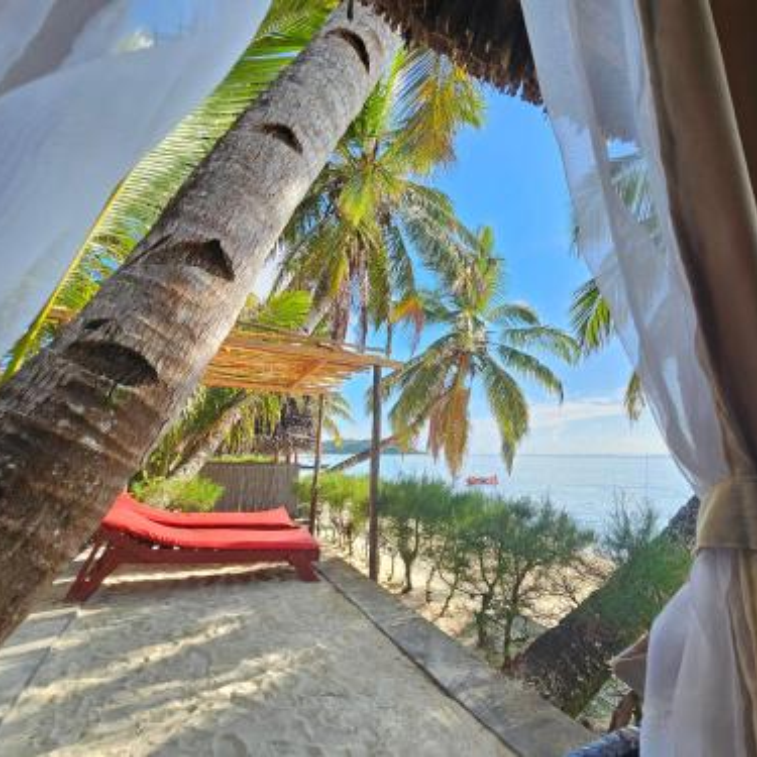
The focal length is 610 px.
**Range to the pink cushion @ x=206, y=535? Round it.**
182 in

